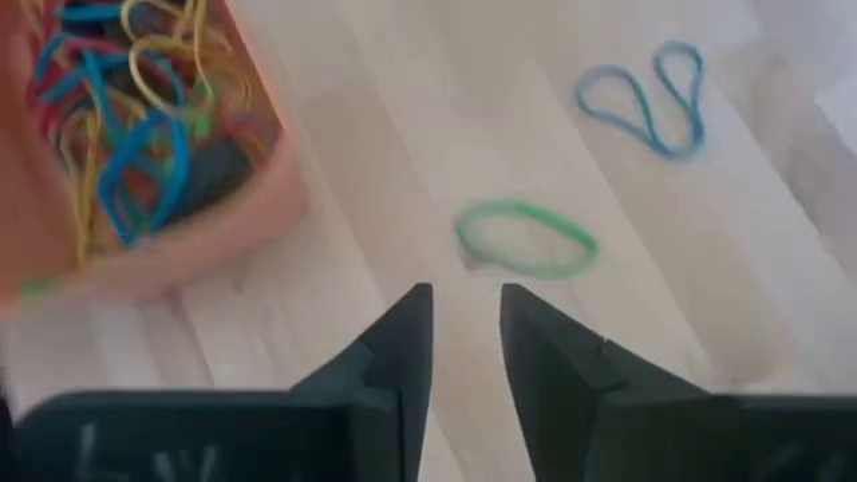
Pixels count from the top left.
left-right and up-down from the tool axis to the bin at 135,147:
5.9 inches left, 0.9 inches up
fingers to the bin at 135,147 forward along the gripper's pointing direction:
4.5 inches
